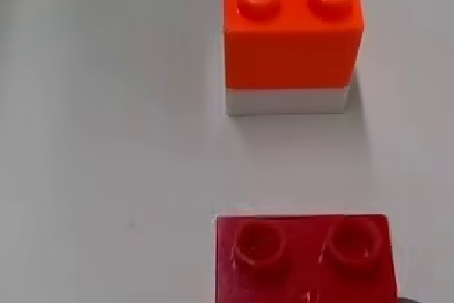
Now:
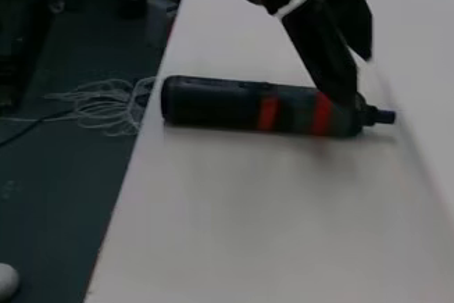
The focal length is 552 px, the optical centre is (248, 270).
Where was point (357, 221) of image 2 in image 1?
out of view
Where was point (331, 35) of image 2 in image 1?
out of view
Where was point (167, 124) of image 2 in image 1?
out of view
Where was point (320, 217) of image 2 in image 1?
out of view
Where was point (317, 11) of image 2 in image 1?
out of view
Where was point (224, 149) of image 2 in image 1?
out of view
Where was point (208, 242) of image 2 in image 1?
out of view
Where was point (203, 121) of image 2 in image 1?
out of view
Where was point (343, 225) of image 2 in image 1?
out of view
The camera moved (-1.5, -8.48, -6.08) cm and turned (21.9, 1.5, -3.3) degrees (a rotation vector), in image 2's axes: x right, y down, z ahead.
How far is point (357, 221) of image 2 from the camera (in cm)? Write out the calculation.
Same point in image 1: out of view, so can't triangulate
Estimated depth ≈ 34.4 cm
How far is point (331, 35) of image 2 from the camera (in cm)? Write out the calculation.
Same point in image 1: out of view, so can't triangulate
Estimated depth ≈ 33.1 cm
